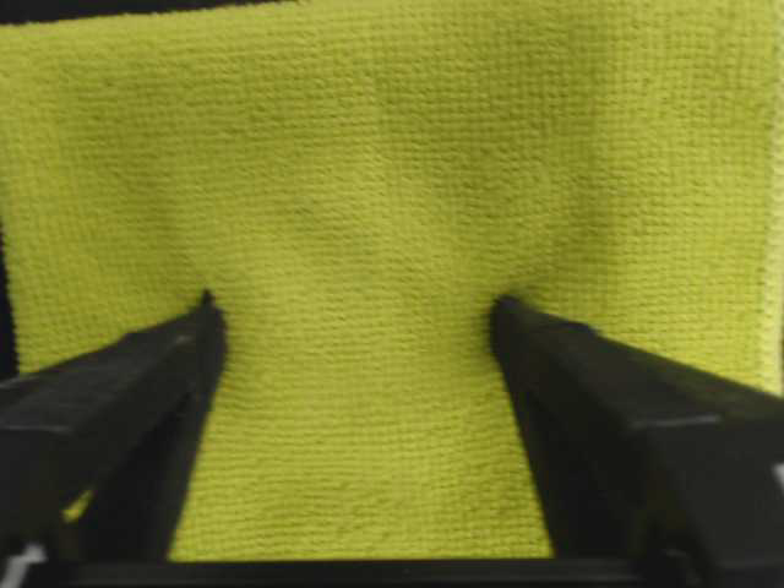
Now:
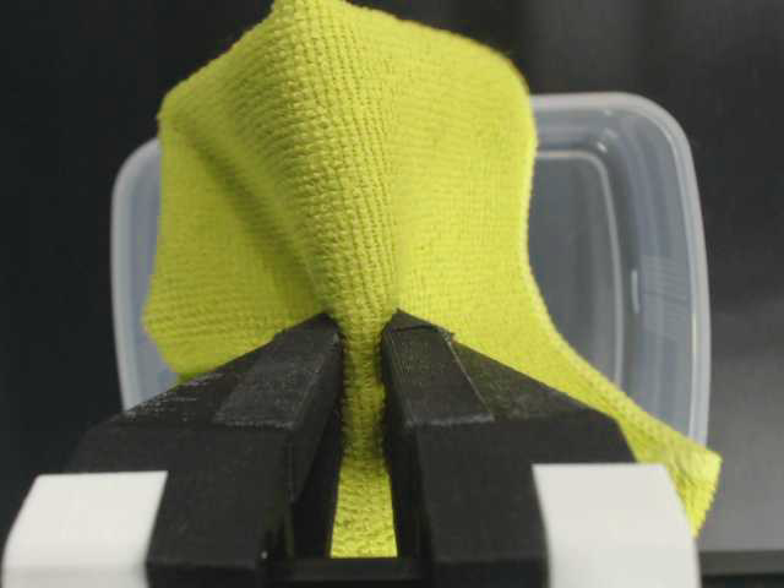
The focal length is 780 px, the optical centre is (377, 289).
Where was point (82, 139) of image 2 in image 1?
out of view
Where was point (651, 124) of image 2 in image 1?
out of view
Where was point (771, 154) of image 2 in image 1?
out of view
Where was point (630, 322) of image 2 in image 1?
out of view
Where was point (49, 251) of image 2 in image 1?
out of view
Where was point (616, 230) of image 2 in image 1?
out of view
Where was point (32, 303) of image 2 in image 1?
out of view
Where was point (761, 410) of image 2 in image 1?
out of view
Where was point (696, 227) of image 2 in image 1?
out of view
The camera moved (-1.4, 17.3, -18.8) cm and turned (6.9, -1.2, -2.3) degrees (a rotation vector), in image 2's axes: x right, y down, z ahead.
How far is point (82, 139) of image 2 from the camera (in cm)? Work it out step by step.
Match in image 1: out of view, so can't triangulate
Depth ≈ 34.5 cm
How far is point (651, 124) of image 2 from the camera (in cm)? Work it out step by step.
Match in image 1: out of view, so can't triangulate
Depth ≈ 28.4 cm
